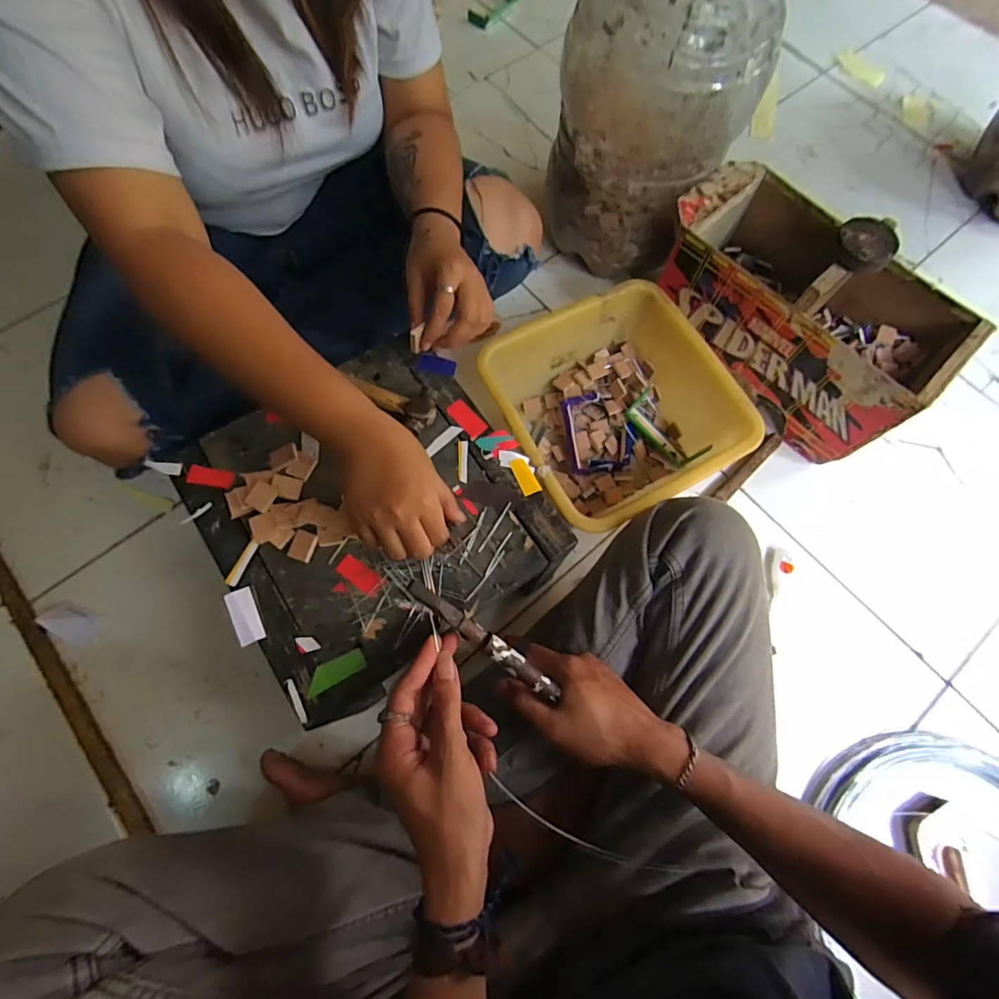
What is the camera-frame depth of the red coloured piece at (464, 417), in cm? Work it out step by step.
Edge pixels: (451, 403), (482, 434)
Physical size across the line of sight ≈ 4.2 cm
Apparent size = √((482 − 451)² + (434 − 403)²) = 44 px
Focal length ≈ 490 px
Depth = focal length × physical size ÷ apparent size = 490 × 4.2 ÷ 44 = 46.8 cm
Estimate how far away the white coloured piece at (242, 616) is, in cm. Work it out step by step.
Edge pixels: (235, 589), (254, 643)
Physical size across the line of sight ≈ 4.8 cm
Apparent size = √((254 − 235)² + (643 − 589)²) = 57 px
Depth = focal length × physical size ÷ apparent size = 490 × 4.8 ÷ 57 = 41.3 cm
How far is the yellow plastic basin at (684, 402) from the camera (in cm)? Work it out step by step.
Edge pixels: (565, 306), (681, 495)
Physical size across the line of sight ≈ 28.9 cm
Apparent size = √((681 − 565)² + (495 − 306)²) = 222 px
Depth = focal length × physical size ÷ apparent size = 490 × 28.9 ÷ 222 = 63.8 cm
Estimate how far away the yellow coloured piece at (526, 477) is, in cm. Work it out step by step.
Edge pixels: (516, 457), (535, 494)
Physical size across the line of sight ≈ 3.9 cm
Apparent size = √((535 − 516)² + (494 − 457)²) = 42 px
Depth = focal length × physical size ÷ apparent size = 490 × 3.9 ÷ 42 = 45.5 cm
